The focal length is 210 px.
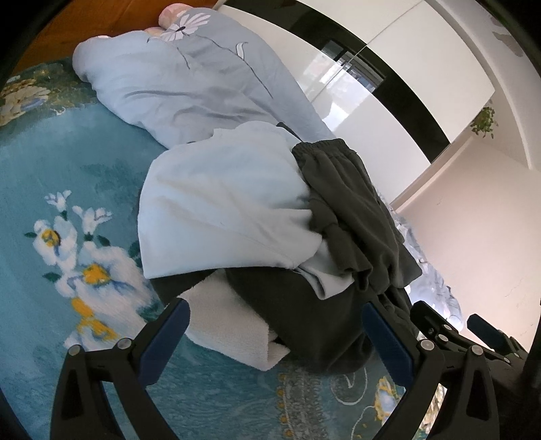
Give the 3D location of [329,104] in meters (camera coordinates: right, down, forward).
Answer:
(0.388, -0.889, 1.193)

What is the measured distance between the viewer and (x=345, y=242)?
198mm

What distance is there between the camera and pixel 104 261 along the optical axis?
0.425 feet

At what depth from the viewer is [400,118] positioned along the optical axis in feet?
3.819

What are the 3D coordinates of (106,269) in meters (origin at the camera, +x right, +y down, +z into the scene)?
(-0.136, 0.030, 0.127)

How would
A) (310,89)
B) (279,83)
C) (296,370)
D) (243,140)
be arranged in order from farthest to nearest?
(310,89)
(279,83)
(243,140)
(296,370)

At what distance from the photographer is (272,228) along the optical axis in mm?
165

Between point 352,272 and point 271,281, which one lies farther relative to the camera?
point 352,272

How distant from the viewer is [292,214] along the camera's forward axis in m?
0.191

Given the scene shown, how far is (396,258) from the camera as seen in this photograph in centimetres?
23.5

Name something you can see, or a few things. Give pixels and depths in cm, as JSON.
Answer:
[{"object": "dark garment", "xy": [304, 324], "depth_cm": 15.2}]

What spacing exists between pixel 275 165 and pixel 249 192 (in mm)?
59

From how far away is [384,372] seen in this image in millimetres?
231

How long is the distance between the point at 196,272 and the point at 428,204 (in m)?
2.531

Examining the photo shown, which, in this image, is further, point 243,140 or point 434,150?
point 434,150

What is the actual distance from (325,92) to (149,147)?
134.2 cm

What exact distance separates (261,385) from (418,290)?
0.478 metres

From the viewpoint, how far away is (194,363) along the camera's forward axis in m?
0.129
